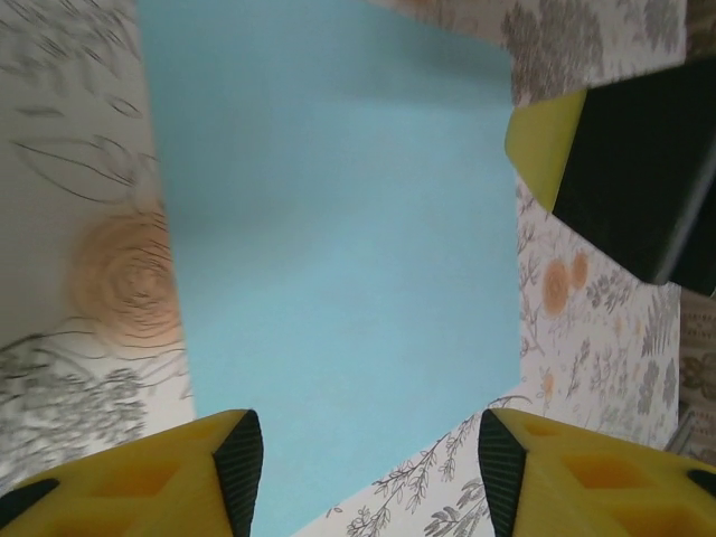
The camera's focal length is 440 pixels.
Q1. What is the distance between the camera and the surface at column 577, row 169, in centimeters? Answer in JSON.
A1. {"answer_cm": 12.3}

Q2. What is the distance between the camera and the surface at column 661, row 163, in centimeters? Answer in JSON.
A2. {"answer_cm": 10.9}

Q3. What is the distance between the camera and the surface at column 688, row 40, in centimeters? Answer in JSON.
A3. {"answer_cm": 54.6}

Q4. What is the distance between the camera and the surface at column 123, row 38, in centimeters? Answer in JSON.
A4. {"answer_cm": 11.5}

Q5. What is the distance between the camera and the surface at column 482, row 129, in centimeters? Answer in JSON.
A5. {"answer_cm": 22.9}

